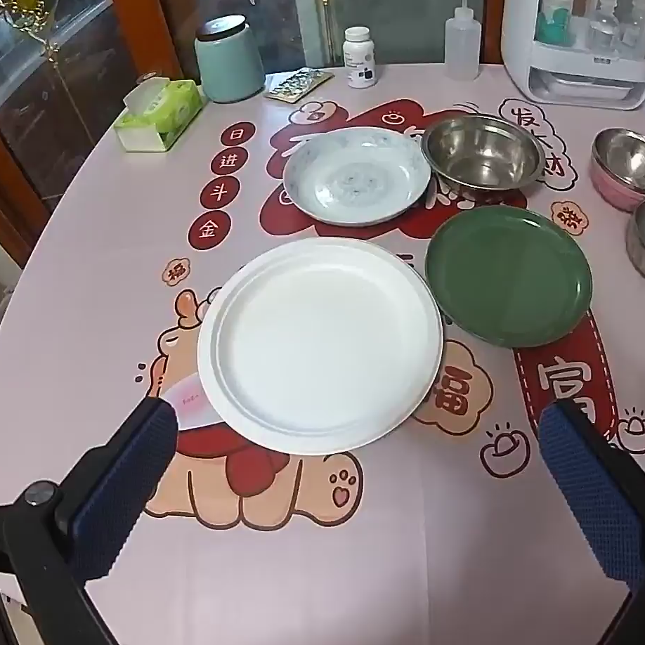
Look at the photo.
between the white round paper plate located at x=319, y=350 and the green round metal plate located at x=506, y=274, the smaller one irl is the green round metal plate.
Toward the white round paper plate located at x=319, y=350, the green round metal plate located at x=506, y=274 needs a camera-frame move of 19 cm left, 7 cm down and 3 cm back.
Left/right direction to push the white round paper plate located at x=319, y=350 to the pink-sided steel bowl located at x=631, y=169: right.
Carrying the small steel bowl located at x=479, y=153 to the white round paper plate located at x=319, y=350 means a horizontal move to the left in the frame.
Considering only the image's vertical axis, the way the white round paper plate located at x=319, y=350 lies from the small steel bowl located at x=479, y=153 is down.
